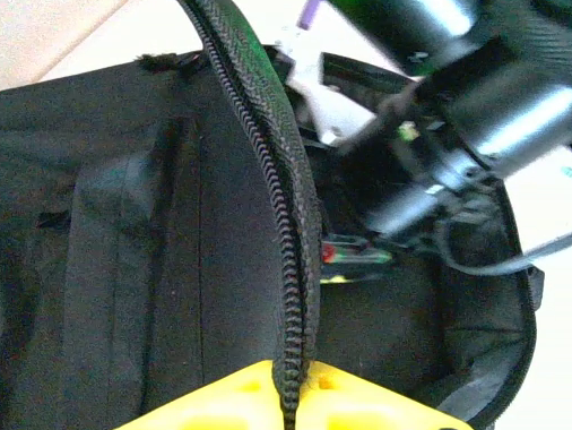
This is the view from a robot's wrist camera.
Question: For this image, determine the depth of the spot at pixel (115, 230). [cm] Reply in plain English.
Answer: The spot at pixel (115, 230) sits about 30.4 cm away.

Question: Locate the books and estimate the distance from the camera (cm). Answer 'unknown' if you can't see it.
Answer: unknown

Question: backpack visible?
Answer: yep

